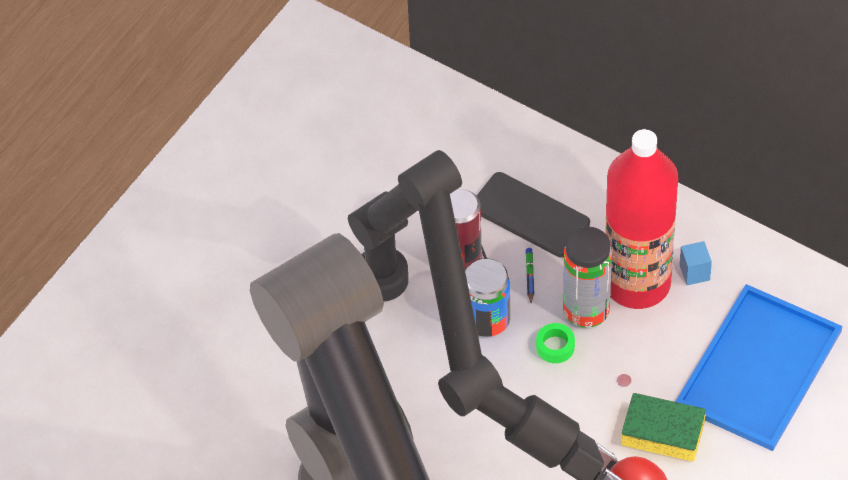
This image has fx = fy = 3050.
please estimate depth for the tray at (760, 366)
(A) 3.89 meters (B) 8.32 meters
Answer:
(A) 3.89 meters
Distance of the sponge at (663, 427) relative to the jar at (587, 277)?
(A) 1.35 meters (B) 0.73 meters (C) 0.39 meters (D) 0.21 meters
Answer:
(D) 0.21 meters
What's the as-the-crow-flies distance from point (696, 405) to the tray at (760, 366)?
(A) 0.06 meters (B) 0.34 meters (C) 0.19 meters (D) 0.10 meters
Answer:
(D) 0.10 meters
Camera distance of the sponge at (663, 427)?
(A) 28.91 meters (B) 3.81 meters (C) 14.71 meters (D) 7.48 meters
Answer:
(B) 3.81 meters
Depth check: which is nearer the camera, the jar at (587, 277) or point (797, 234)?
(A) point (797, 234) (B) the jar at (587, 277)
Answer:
(B) the jar at (587, 277)
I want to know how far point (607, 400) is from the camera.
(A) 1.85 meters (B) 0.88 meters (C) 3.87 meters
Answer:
(C) 3.87 meters
